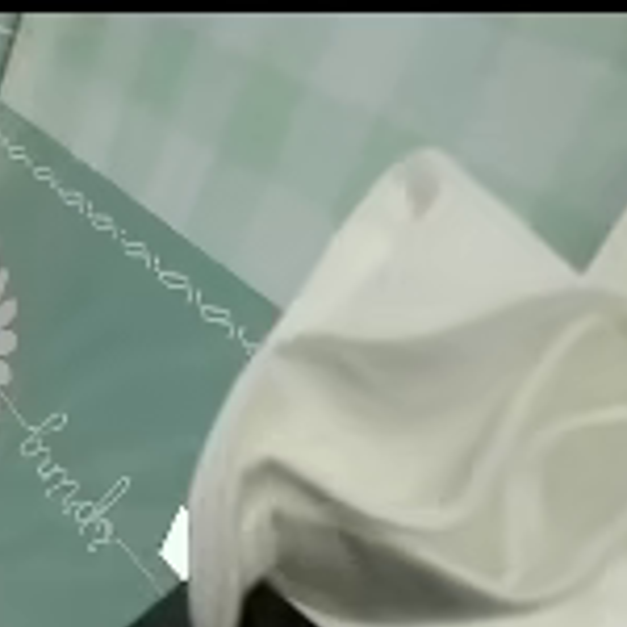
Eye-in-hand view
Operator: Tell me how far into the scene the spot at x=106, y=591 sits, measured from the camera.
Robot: 43.8 cm
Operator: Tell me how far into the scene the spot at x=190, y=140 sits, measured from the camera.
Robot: 43.9 cm
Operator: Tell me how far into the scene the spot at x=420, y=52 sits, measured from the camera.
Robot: 35.0 cm
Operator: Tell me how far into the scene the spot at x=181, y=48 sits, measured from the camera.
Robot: 45.4 cm
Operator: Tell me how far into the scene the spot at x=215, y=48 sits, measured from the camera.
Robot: 43.5 cm
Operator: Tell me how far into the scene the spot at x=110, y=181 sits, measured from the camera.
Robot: 48.2 cm
